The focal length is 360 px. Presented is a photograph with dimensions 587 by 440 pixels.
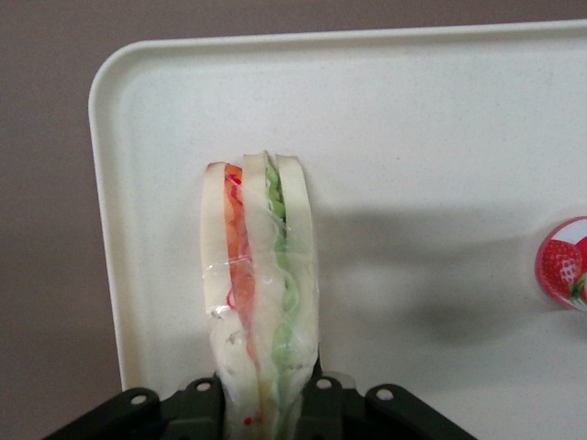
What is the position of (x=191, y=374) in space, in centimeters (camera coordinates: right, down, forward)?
(-6.3, 8.9, 21.1)

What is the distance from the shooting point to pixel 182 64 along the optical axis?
18.2cm

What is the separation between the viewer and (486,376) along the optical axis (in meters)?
0.203

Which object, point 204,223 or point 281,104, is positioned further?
point 281,104

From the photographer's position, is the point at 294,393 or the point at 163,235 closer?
the point at 294,393

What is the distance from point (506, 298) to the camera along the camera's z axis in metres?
0.195

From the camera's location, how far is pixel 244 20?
0.180m

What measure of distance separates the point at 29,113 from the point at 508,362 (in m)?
0.301

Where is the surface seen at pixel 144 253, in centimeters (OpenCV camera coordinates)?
(-8.6, 1.6, 20.0)

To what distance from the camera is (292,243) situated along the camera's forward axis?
137mm

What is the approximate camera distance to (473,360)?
0.661 ft

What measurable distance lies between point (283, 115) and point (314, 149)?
0.077ft

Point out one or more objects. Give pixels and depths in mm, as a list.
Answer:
- sandwich (261, 275): 127 mm
- tray (439, 129): 182 mm

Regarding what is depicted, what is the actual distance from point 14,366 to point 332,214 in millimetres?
216

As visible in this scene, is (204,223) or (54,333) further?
(54,333)

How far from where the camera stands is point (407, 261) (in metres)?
0.194

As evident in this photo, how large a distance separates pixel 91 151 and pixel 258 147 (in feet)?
0.307

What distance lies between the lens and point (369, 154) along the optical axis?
18.5 centimetres
